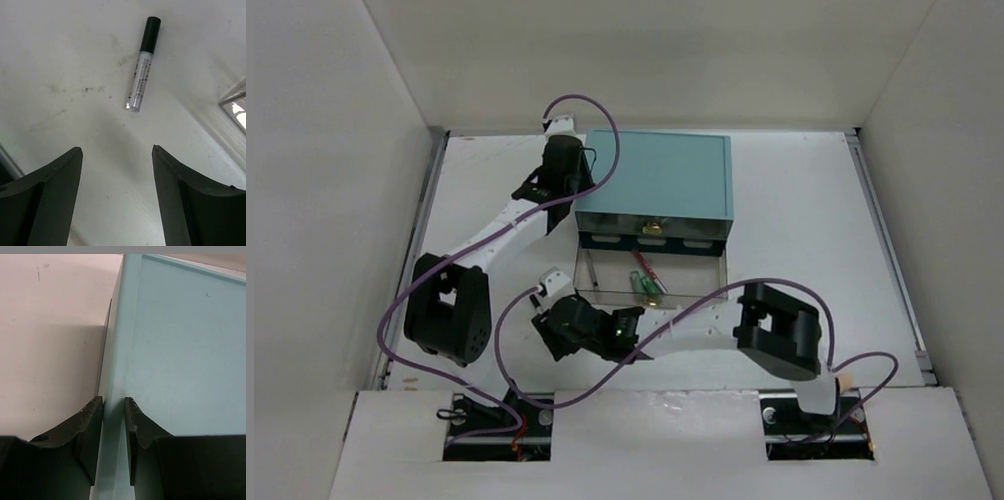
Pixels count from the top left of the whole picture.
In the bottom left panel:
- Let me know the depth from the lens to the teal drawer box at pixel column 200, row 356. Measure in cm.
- Roughly 19.5 centimetres
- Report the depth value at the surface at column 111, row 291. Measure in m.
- Roughly 0.346 metres
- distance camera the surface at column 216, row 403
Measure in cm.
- Roughly 19.0 centimetres
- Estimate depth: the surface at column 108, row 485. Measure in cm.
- Roughly 14.1 centimetres
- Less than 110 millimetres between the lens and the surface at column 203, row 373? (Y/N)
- N
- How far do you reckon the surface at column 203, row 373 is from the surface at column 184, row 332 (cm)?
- Roughly 4.4 centimetres
